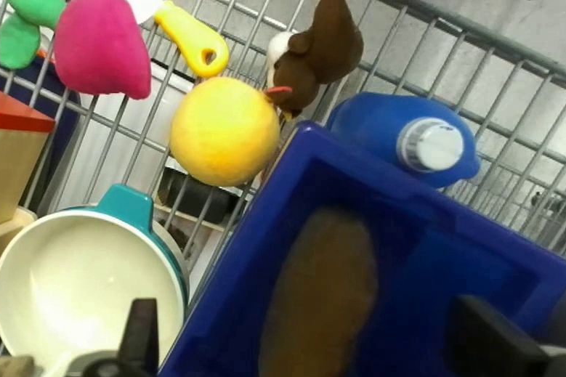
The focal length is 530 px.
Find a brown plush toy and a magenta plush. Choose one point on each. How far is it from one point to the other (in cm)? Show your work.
Brown plush toy: pixel (315, 55), depth ≈ 30.8 cm
Magenta plush: pixel (99, 48), depth ≈ 31.7 cm
Offset in the image plane ≈ 12.7 cm
Depth offset = 31.7 − 30.8 = 0.9 cm
Distance = √(offset in the image plane² + depth offset²) = √(12.7² + 0.9²) = 12.7 cm
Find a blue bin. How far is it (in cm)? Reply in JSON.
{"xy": [447, 255], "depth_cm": 32.1}
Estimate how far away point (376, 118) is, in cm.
27.1
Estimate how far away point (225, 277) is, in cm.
25.9
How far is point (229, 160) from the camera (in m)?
0.314
